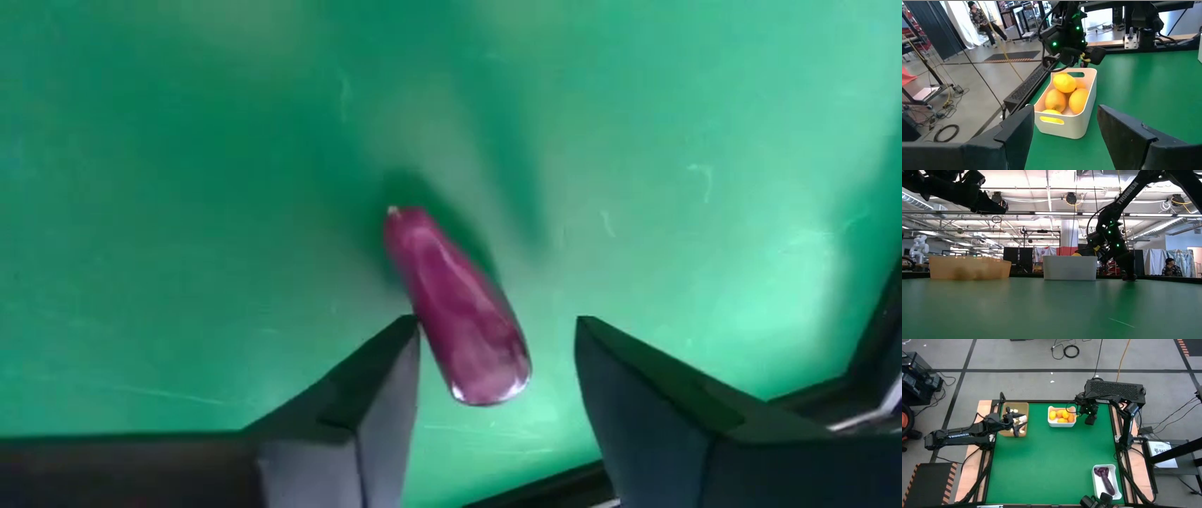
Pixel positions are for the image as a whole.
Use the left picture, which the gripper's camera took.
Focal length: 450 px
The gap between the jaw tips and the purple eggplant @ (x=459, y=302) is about 20 millimeters.
